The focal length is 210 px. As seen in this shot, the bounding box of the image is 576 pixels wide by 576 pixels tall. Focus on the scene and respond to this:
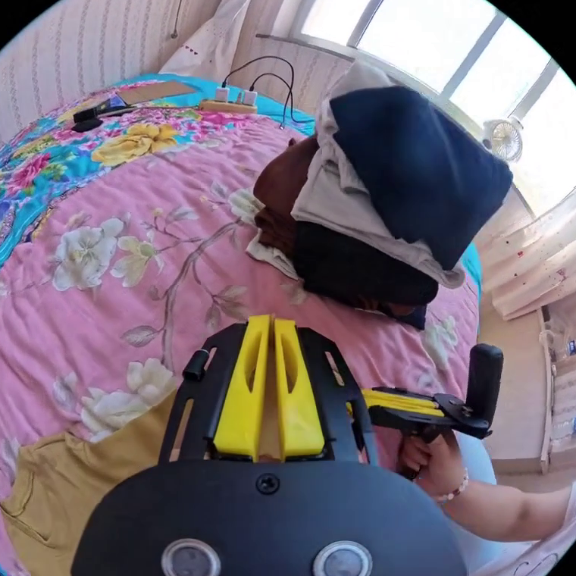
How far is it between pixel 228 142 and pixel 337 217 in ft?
1.48

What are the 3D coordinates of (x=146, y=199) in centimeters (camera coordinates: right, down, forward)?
(-25.1, -16.8, 32.1)

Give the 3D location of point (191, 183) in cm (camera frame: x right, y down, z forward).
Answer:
(-18.7, -21.3, 37.4)

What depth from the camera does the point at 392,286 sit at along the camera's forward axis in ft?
0.97

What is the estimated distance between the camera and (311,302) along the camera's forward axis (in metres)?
0.32

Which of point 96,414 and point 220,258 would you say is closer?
point 96,414

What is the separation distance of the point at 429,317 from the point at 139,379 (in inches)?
20.90

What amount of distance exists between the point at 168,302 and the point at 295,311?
17.8 cm

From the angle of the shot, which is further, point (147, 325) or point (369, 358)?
point (369, 358)

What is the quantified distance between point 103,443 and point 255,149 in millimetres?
664

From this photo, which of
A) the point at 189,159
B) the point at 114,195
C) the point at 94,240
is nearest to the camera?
the point at 94,240

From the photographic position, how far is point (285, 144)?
561 millimetres

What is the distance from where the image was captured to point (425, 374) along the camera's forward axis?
33.4 centimetres

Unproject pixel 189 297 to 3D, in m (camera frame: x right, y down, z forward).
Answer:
(-0.132, 0.010, 0.268)

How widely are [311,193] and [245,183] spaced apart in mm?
191

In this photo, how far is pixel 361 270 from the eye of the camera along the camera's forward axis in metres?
0.30

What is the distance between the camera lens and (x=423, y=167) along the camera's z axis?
0.20m

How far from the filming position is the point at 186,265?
0.929 ft

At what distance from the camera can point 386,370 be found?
1.011 feet

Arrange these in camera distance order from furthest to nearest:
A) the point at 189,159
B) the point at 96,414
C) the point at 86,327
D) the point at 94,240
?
the point at 189,159 → the point at 94,240 → the point at 86,327 → the point at 96,414

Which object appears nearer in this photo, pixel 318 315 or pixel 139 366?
pixel 139 366

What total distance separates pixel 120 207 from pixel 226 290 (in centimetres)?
25.5

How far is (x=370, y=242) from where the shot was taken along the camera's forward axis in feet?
0.91
